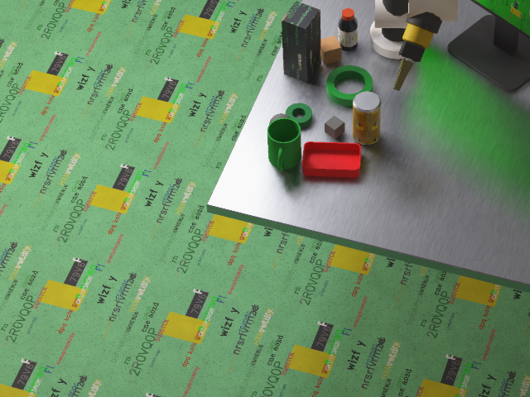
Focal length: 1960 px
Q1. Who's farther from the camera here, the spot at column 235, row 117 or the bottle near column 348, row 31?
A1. spot at column 235, row 117

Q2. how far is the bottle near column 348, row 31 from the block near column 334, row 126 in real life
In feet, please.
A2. 1

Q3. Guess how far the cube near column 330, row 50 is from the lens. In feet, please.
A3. 16

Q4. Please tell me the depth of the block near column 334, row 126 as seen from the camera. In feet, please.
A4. 15

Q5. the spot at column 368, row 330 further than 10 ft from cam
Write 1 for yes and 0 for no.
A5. 1

